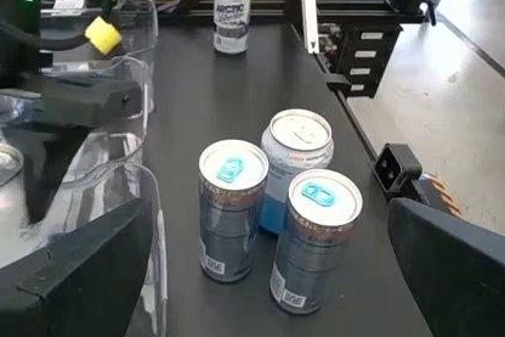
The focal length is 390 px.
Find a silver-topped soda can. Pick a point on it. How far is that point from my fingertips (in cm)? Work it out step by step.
Where the fingertips would meet: pixel (277, 217), depth ≈ 11.0 cm
Silver-topped soda can: pixel (325, 198), depth ≈ 27.3 cm
Ahead = object depth − fingertip depth = 27.3 − 11.0 = 16.3 cm
Right of the fingertips ≈ 4.8 cm
Down from the fingertips ≈ 1.6 cm
Total distance = √(ahead² + right² + down²) = √(16.3² + 4.8² + 1.6²) = 17.1 cm
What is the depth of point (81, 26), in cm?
69.7
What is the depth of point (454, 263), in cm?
7.9
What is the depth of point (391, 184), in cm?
44.2
